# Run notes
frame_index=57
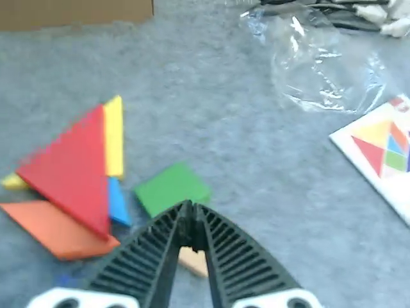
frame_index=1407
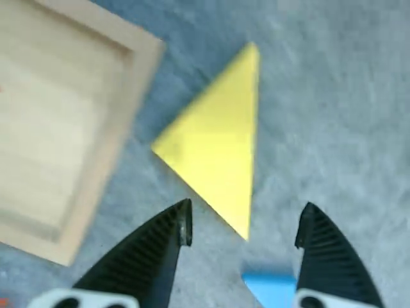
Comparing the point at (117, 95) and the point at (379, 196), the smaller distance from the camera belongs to the point at (117, 95).
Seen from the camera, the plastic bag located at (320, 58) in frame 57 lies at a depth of two hundred seventy-seven millimetres.
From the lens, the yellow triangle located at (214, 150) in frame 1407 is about one hundred forty-five millimetres away.
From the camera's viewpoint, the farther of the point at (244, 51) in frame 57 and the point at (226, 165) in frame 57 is the point at (244, 51) in frame 57.
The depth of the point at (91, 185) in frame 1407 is one hundred forty millimetres.
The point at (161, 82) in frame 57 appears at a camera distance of two hundred thirty-two millimetres.
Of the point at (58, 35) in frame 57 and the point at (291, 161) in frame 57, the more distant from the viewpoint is the point at (58, 35) in frame 57.
